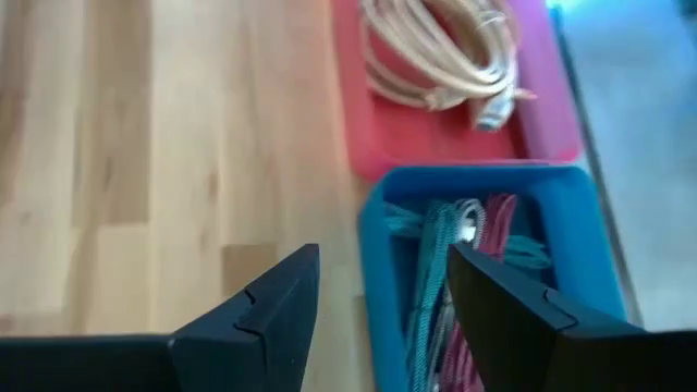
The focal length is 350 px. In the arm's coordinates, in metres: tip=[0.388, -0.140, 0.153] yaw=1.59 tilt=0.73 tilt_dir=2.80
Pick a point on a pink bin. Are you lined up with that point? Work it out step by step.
Pink bin: at (437, 142)
Spot straight below the gripper: (302, 288)
Error right in the image: about 0.116 m
Error up in the image: about 0.131 m
Image right, in the arm's axes = (cos(yaw), sin(yaw)) = (cos(1.59), sin(1.59)) = (-0.019, 1.000)
Image up, in the arm's axes = (-sin(yaw), cos(yaw)) = (-1.000, -0.019)
Move = error right * image right + error up * image up = 0.116 * (-0.019, 1.000) + 0.131 * (-1.000, -0.019) = (-0.133, 0.114) m
Target = tip + move = (0.388, -0.140) + (-0.133, 0.114) = (0.255, -0.026) m
Distance to move = sqrt((-0.133)^2 + 0.114^2) = 0.175 m
Lined up (within 0.02 m)? 0.175 >= 0.02, so no
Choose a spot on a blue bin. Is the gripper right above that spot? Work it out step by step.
Blue bin: at (380, 235)
Spot straight below the gripper: (302, 288)
Error right in the image: about 0.040 m
Error up in the image: about 0.030 m
Image right, in the arm's axes = (cos(yaw), sin(yaw)) = (cos(1.59), sin(1.59)) = (-0.019, 1.000)
Image up, in the arm's axes = (-sin(yaw), cos(yaw)) = (-1.000, -0.019)
Move = error right * image right + error up * image up = 0.040 * (-0.019, 1.000) + 0.030 * (-1.000, -0.019) = (-0.031, 0.039) m
Target = tip + move = (0.388, -0.140) + (-0.031, 0.039) = (0.357, -0.101) m
Distance to move = sqrt((-0.031)^2 + 0.039^2) = 0.050 m
Lined up (within 0.02 m)? 0.050 >= 0.02, so no
